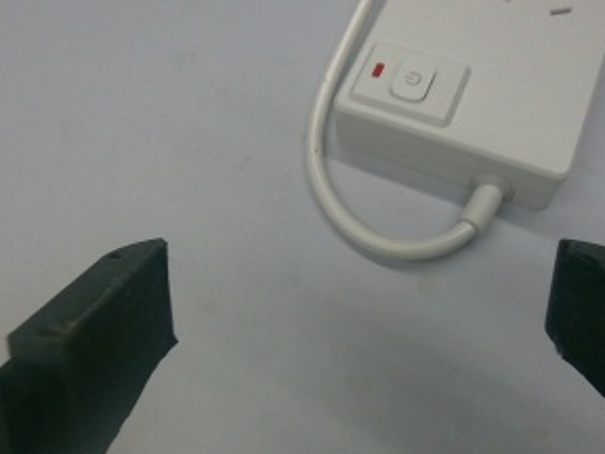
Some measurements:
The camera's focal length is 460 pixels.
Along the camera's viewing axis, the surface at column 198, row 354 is 16.6 centimeters out.
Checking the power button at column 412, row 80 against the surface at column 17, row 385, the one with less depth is the surface at column 17, row 385.
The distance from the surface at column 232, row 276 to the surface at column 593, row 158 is 14.7 centimeters.
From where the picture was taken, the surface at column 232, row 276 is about 17.6 centimeters away.
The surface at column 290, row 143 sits 19.5 centimeters from the camera.
